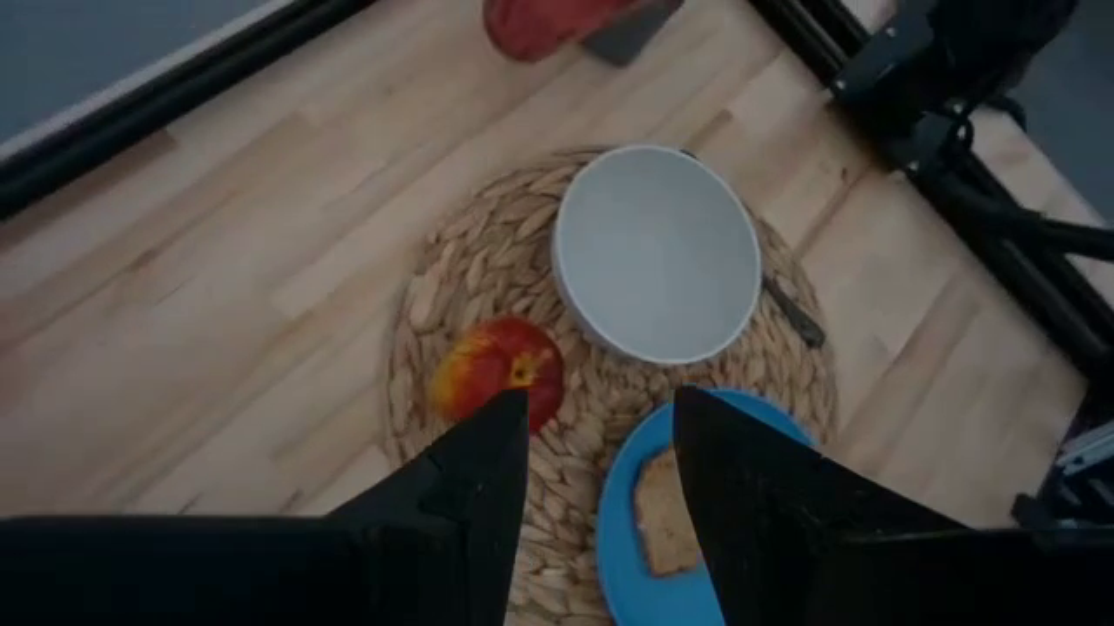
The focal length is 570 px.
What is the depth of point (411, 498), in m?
0.063
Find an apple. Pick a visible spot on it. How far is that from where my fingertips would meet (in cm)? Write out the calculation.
Where the fingertips would meet: at (612, 417), depth ≈ 11.0 cm
Apple: at (500, 372), depth ≈ 31.1 cm
Forward = object depth − fingertip depth = 31.1 − 11.0 = 20.1 cm
Right of the fingertips ≈ -4.3 cm
Down from the fingertips ≈ 1.1 cm
Distance = √(forward² + right² + down²) = √(20.1² + (-4.3)² + 1.1²) = 20.6 cm
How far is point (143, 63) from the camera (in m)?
0.365
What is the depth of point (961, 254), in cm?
57.8
